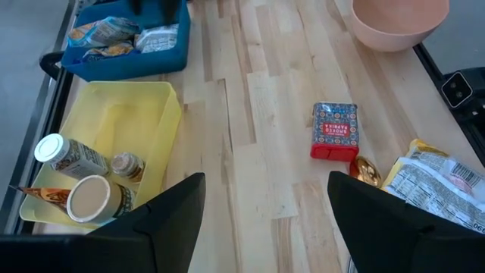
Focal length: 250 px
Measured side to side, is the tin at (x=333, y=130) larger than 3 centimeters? yes
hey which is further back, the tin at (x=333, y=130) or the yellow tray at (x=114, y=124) Probably the yellow tray.
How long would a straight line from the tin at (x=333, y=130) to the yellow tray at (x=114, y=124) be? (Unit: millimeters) Straight line: 415 millimeters.
